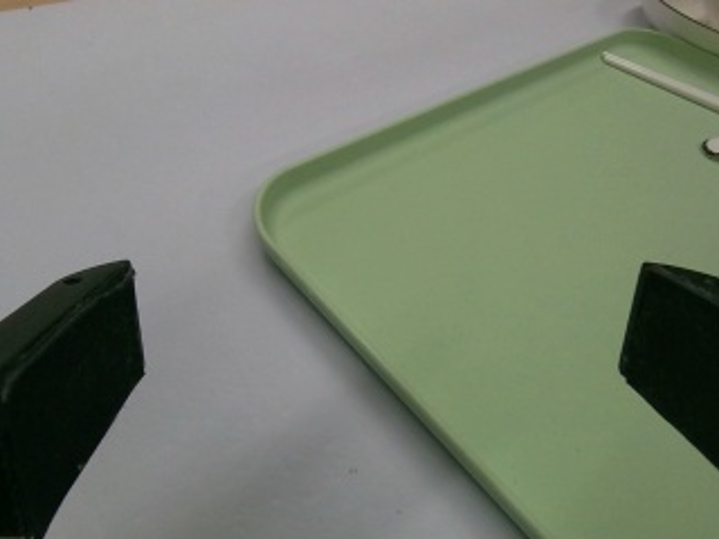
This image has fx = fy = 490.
Give me the depth of the spot at 556,340. (in centimeters) Tell me briefly.
Answer: The depth of the spot at 556,340 is 19.6 cm.
The spot at 497,492 is how far from the camera? (in centimeters) Tell me briefly.
Answer: The estimated depth of the spot at 497,492 from the camera is 14.8 cm.
How much extra depth does the spot at 623,39 have over the spot at 43,93? (in centimeters) Tell me briefly.
Answer: The front-to-back separation from the spot at 43,93 back to the spot at 623,39 is 13.3 cm.
